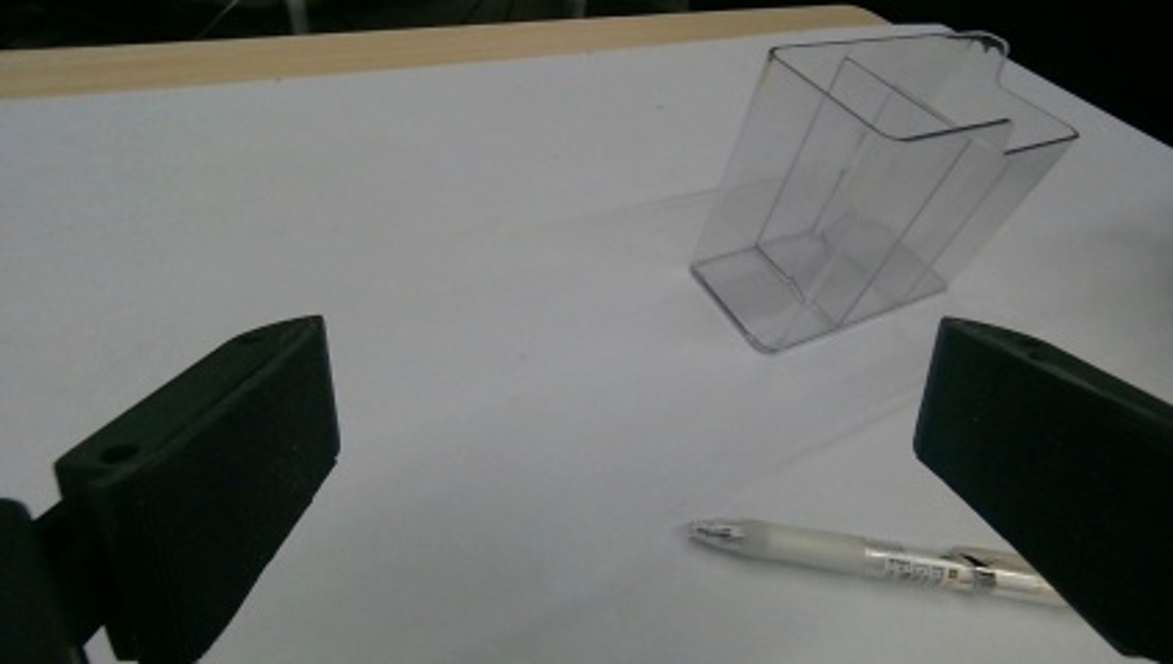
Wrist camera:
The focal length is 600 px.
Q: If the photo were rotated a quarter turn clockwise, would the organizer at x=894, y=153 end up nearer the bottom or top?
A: Bottom
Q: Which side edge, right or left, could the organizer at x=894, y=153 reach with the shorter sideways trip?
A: Right
